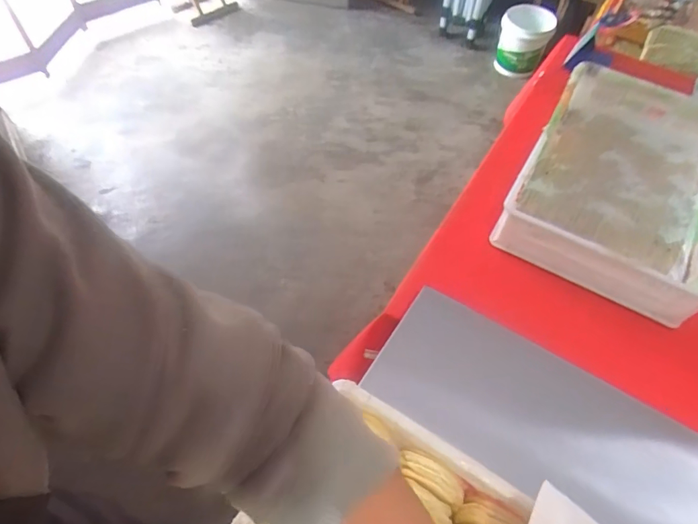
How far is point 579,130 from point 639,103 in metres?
0.15

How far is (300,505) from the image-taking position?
27.7cm

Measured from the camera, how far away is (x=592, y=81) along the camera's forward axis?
1189 mm

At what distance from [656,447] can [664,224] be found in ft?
1.71

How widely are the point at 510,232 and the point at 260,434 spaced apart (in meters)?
0.81

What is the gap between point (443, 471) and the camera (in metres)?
0.56

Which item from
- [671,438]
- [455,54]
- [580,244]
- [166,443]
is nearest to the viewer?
[166,443]

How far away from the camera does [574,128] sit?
4.044 ft

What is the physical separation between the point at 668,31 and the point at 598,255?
3.100 feet

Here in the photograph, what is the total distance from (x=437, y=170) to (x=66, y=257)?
6.958 ft

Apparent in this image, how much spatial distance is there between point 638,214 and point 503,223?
1.195 ft

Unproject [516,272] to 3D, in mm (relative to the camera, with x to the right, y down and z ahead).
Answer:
(361, 23, 998)

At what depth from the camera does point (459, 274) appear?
1.06m

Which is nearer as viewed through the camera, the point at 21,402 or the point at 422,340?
the point at 21,402

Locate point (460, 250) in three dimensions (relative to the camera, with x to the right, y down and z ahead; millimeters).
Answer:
(252, -24, 1048)

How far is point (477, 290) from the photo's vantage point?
105.4cm

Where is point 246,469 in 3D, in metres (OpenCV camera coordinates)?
(-0.062, 0.127, 0.282)

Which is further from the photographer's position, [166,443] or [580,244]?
[580,244]

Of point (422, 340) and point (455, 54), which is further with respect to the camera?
point (455, 54)

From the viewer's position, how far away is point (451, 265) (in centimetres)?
106.8

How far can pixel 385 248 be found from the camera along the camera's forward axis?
1932 millimetres

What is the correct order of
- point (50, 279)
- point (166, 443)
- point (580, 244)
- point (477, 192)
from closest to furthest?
point (50, 279)
point (166, 443)
point (580, 244)
point (477, 192)

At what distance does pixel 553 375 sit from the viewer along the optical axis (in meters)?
0.85
